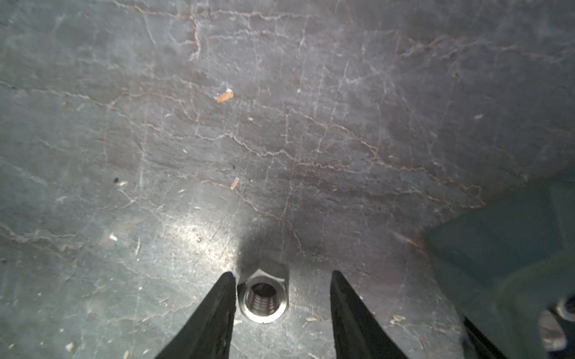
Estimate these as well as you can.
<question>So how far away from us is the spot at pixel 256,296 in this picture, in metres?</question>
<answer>Its depth is about 0.102 m.</answer>
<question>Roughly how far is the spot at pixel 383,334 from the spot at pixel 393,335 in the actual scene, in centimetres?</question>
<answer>Somewhere around 7.0 cm.</answer>
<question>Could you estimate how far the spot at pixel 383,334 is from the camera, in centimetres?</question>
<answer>It's 6.0 cm away.</answer>
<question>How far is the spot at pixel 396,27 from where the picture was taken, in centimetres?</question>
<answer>I'd estimate 9.1 cm.</answer>
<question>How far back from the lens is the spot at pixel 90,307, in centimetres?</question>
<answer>Looks like 11.0 cm.</answer>
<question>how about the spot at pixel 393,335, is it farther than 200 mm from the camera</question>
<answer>No.</answer>
